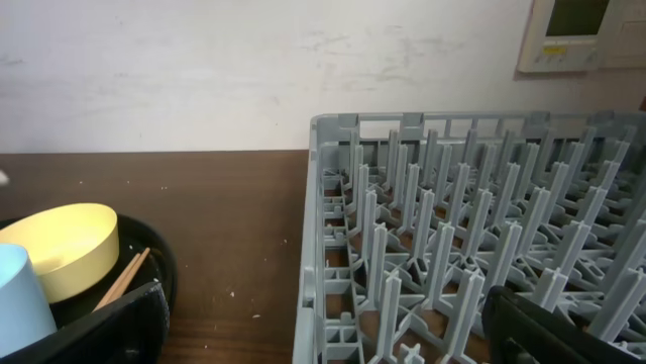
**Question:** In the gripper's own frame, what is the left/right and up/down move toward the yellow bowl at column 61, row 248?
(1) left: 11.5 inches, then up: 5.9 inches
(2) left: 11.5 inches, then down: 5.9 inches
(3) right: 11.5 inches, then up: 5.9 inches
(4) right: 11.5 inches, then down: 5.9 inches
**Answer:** 2

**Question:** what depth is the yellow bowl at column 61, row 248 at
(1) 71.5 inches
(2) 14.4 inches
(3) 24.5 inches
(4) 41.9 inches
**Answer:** 2

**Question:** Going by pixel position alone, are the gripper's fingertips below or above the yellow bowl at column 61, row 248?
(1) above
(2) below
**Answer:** 2

